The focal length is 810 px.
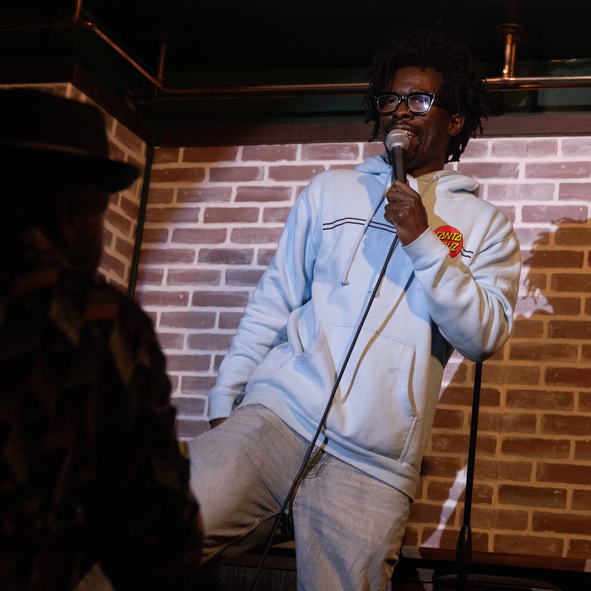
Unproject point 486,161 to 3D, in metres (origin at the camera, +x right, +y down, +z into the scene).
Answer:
(0.86, -0.60, 3.64)

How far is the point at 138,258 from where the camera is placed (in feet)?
13.0

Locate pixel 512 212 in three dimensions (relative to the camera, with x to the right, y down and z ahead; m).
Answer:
(0.95, -0.36, 3.57)

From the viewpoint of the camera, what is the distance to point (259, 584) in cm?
306

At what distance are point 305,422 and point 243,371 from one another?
1.09 feet

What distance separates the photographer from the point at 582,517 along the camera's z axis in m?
3.31

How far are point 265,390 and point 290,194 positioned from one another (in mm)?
1665

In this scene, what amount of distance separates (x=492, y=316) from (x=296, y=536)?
807mm

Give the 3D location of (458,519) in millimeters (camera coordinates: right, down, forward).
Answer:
(681, 937, 3412)

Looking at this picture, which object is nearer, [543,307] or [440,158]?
[440,158]

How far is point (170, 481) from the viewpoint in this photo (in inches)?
46.9

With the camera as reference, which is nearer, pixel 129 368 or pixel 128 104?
pixel 129 368

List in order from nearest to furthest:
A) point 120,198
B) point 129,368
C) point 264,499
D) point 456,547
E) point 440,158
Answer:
point 129,368 < point 264,499 < point 440,158 < point 456,547 < point 120,198

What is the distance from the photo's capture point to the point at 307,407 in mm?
2233

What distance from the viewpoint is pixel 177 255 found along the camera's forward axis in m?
3.91

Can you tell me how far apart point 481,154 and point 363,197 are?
1281mm

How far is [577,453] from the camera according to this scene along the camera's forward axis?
11.0ft

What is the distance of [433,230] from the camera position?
2.46m

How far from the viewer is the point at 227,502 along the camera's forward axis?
206 centimetres

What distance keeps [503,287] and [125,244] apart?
6.74 ft

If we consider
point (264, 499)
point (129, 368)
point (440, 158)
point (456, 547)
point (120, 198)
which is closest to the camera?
point (129, 368)

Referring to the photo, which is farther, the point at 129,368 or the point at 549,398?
the point at 549,398

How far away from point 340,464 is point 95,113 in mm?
1246
